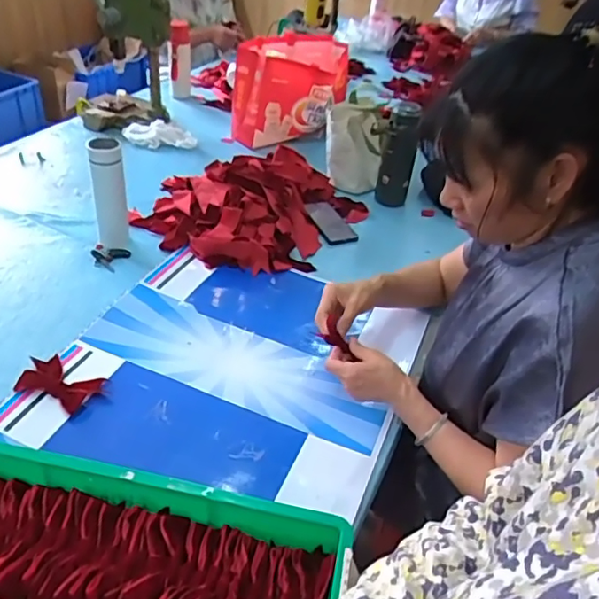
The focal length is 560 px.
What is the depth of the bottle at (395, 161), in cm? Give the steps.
Endpoints: (404, 101), (391, 207)
Actual size ≈ 26.5 cm
Apparent size = √((404 - 391)² + (207 - 101)²) = 107 px
Depth = focal length · actual size / apparent size = 560 · 26.5 / 107 = 138.7 cm
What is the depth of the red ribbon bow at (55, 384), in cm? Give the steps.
Endpoints: (31, 358), (103, 389)
Actual size ≈ 12.4 cm
Apparent size = √((103 - 31)² + (389 - 358)²) = 78 px
Depth = focal length · actual size / apparent size = 560 · 12.4 / 78 = 89.0 cm
